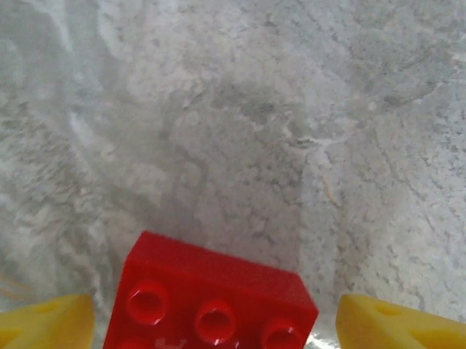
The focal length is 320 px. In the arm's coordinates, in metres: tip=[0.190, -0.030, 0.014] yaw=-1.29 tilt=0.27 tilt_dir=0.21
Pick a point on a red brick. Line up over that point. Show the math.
Red brick: pixel (206, 318)
Going straight down, the gripper lands at: (214, 312)
Error right in the image ≈ -0.003 m
Error up in the image ≈ 0.009 m
Image right, in the arm's axes = (cos(yaw), sin(yaw)) = (cos(-1.29), sin(-1.29)) = (0.277, -0.961)
Image up, in the arm's axes = (-sin(yaw), cos(yaw)) = (0.961, 0.277)
Move = error right × image right + error up × image up = -0.003 × (0.277, -0.961) + 0.009 × (0.961, 0.277) = (0.008, 0.005) m
Goal = tip + move = (0.190, -0.030) + (0.008, 0.005) = (0.198, -0.025) m
Distance to move = √(0.008² + 0.005²) = 0.009 m
Lined up already (within 0.02 m)? 0.009 < 0.02, so yes
